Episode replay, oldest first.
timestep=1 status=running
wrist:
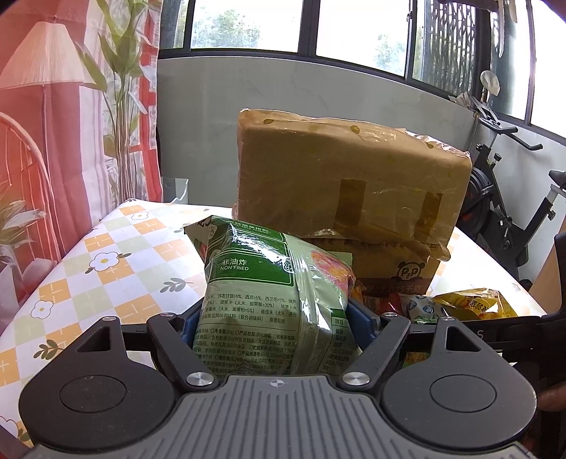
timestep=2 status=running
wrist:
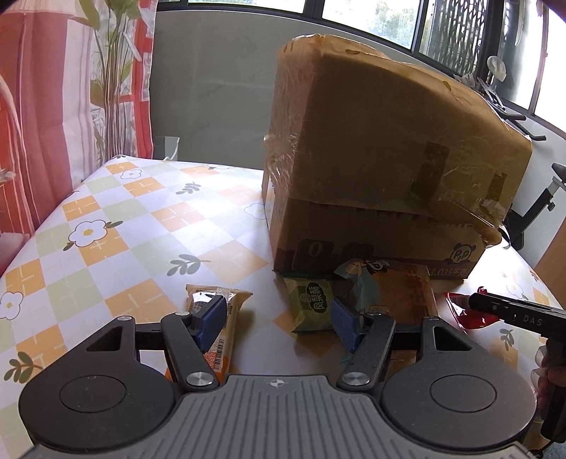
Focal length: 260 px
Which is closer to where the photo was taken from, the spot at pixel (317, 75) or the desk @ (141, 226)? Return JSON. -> {"value": "spot at pixel (317, 75)"}
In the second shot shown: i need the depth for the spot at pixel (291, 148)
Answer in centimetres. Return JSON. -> {"value_cm": 20.8}
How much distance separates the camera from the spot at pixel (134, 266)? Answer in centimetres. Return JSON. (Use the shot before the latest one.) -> {"value_cm": 37.3}
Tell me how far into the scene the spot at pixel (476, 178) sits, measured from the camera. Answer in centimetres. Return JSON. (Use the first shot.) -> {"value_cm": 131.0}
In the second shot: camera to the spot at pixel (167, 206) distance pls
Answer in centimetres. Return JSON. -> {"value_cm": 34.4}
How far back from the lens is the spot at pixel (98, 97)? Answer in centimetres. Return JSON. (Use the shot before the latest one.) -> {"value_cm": 42.2}
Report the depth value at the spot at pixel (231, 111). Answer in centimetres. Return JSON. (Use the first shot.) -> {"value_cm": 135.3}
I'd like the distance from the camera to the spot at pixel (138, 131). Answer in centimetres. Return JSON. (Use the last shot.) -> {"value_cm": 60.4}
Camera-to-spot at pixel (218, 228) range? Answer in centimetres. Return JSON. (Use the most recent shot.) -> {"value_cm": 32.5}
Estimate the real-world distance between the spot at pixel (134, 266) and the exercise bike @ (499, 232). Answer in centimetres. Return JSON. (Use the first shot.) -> {"value_cm": 169.8}
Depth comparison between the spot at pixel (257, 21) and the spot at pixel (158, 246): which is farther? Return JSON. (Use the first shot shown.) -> {"value": "spot at pixel (257, 21)"}
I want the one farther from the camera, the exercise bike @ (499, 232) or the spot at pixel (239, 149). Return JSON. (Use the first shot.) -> {"value": "exercise bike @ (499, 232)"}
